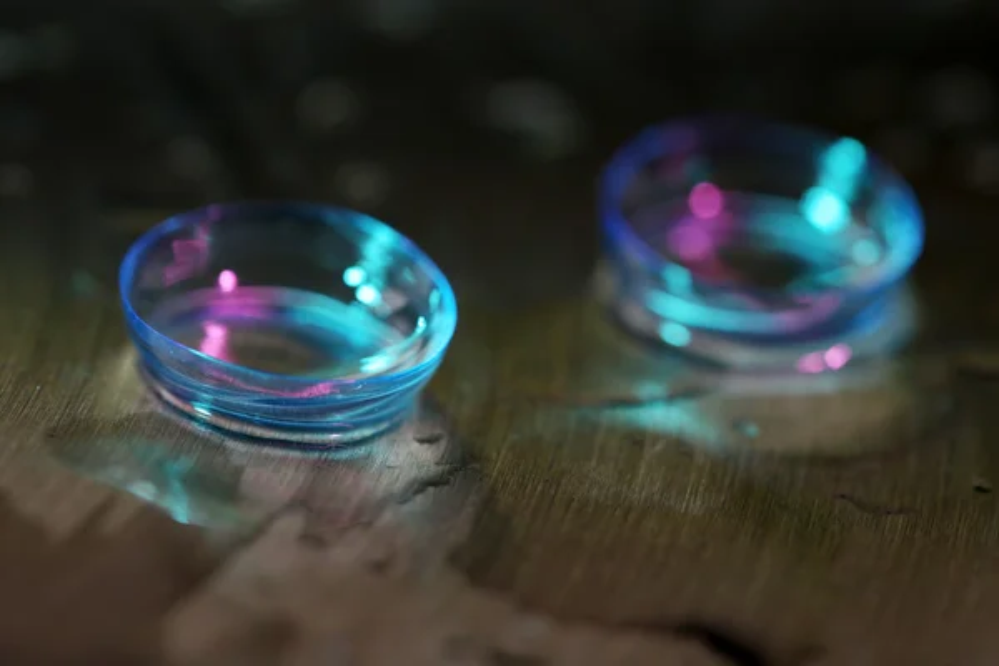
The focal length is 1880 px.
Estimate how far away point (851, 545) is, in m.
0.071
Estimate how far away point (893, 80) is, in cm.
9.6
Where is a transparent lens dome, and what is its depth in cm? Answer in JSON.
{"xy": [755, 238], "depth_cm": 8.8}
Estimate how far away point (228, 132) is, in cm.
8.8
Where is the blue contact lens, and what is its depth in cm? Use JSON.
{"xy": [287, 320], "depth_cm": 7.8}
